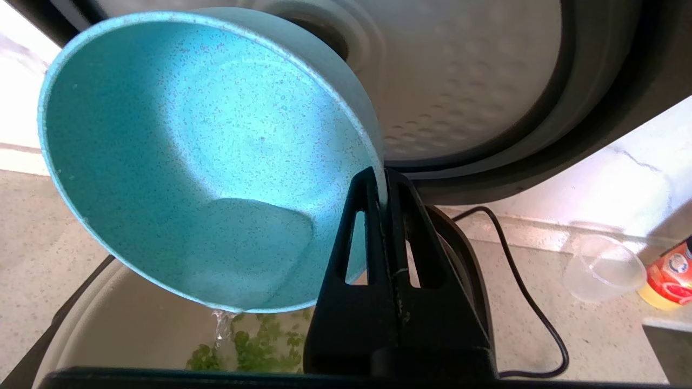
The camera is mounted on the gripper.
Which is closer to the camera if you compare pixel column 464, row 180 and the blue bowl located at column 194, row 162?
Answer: blue bowl located at column 194, row 162
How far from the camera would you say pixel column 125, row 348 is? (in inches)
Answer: 9.4
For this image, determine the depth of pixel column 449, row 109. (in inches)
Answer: 7.4
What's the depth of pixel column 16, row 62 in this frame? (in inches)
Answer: 15.2
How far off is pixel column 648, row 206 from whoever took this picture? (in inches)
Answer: 18.1
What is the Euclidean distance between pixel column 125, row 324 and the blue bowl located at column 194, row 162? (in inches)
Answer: 5.7
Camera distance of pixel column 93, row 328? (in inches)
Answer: 8.5
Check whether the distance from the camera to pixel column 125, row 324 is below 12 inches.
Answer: Yes
